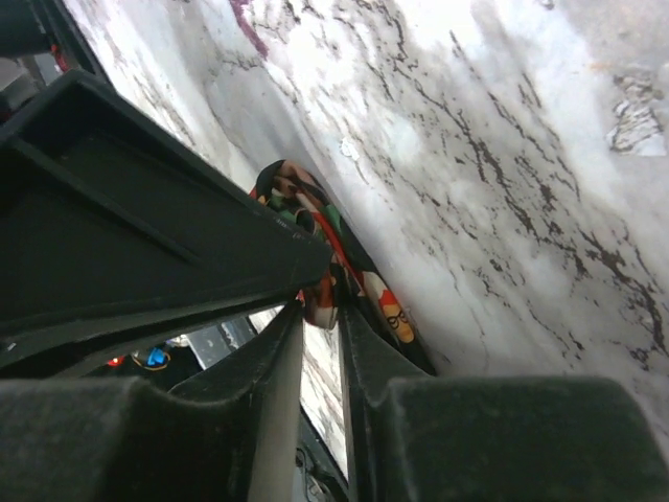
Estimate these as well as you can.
If I'm looking through this camera, how far away is the surface at 444,362 in cm? Tell me briefly. Answer: Close to 12.2 centimetres.
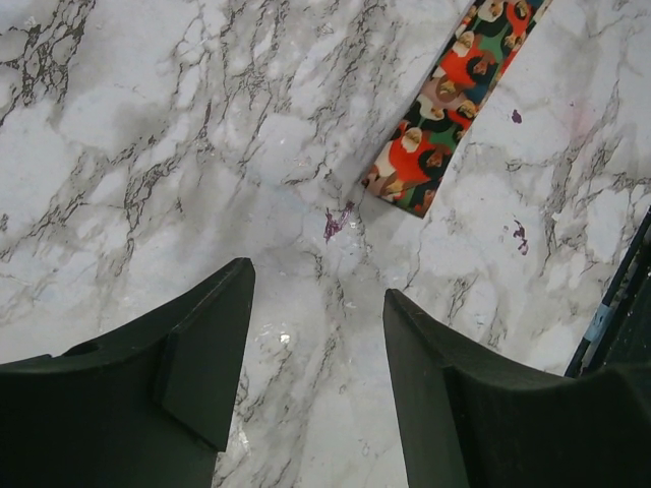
If I'm looking through this camera, how far away is the surface at 458,449 in cm? Tell me briefly. Answer: Close to 6.9 centimetres.
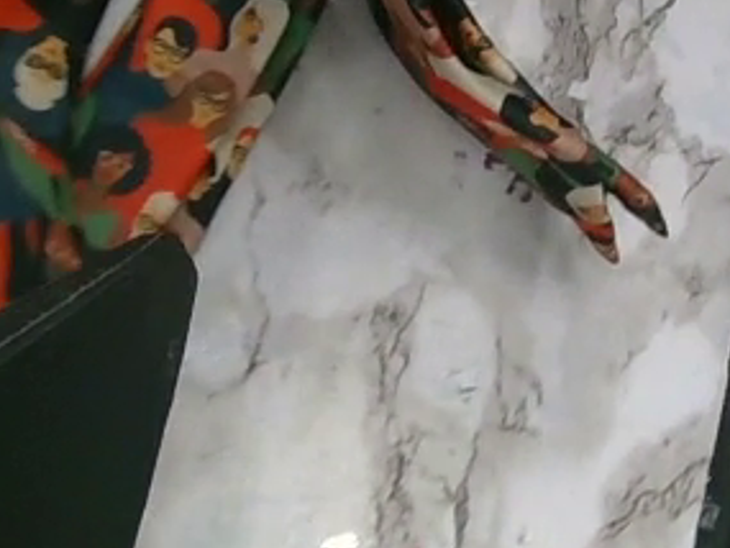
If I'm looking through this camera, how far away is the surface at 395,480 in cm? Tell me briefly. Answer: Close to 28.5 centimetres.
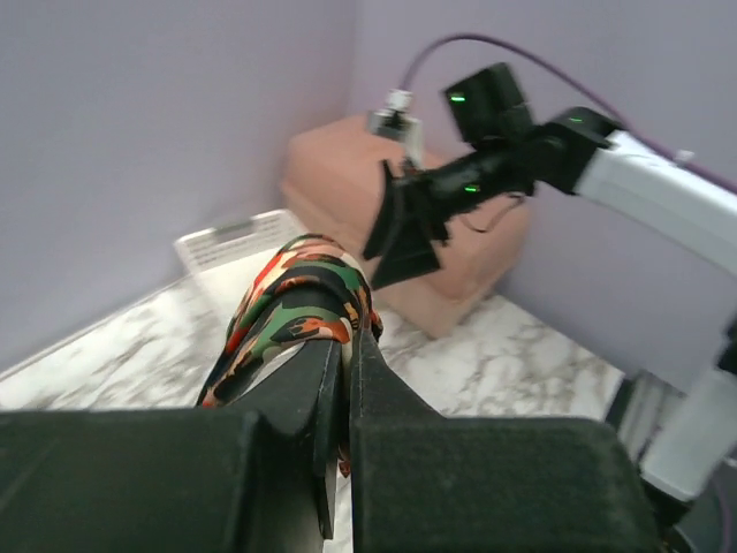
If I'm looking through this camera, how far away is the surface at 316,160 in cm? Tell me briefly. Answer: Close to 78.3 centimetres.
